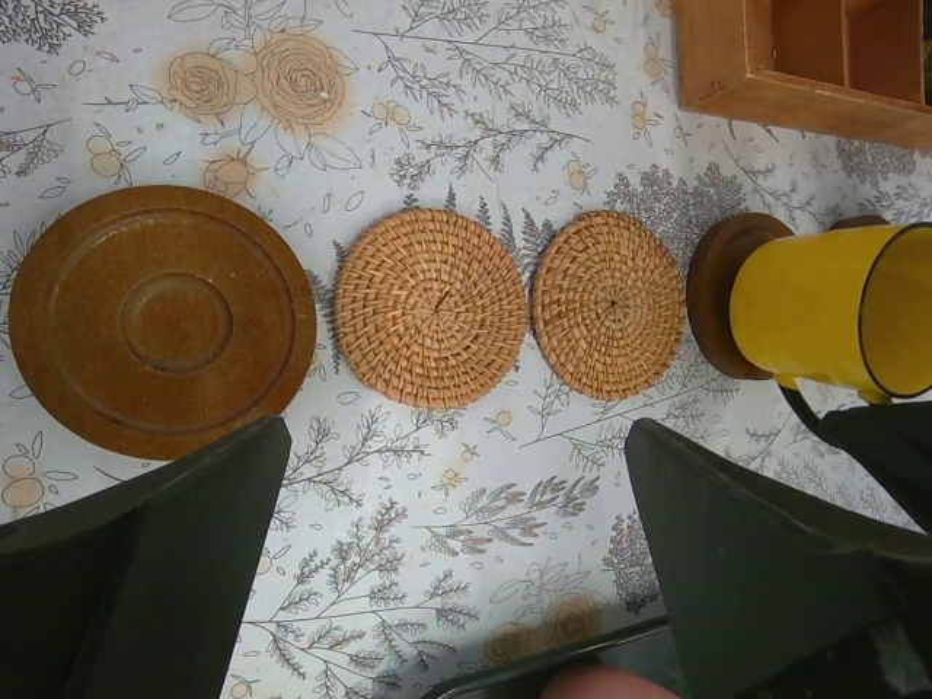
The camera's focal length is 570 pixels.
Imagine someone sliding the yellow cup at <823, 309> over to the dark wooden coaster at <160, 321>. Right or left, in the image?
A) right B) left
B
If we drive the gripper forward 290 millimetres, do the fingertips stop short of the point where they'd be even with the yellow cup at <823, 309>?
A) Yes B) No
B
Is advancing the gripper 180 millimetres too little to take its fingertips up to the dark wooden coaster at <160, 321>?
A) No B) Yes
A
